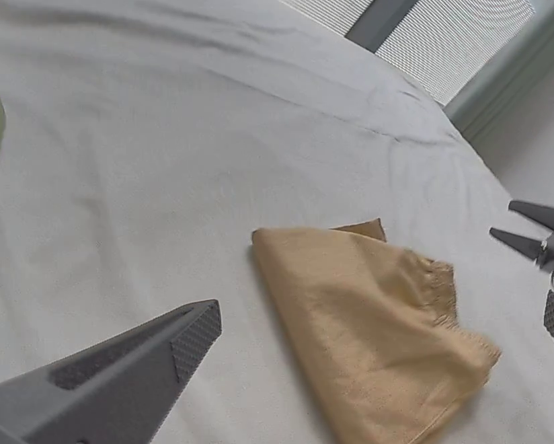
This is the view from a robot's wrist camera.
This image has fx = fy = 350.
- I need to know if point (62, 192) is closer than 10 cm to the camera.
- no
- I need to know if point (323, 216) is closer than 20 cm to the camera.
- no
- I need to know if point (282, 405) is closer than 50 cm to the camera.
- yes
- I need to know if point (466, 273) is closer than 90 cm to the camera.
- yes
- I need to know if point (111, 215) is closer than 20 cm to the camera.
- no
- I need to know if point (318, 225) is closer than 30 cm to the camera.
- no
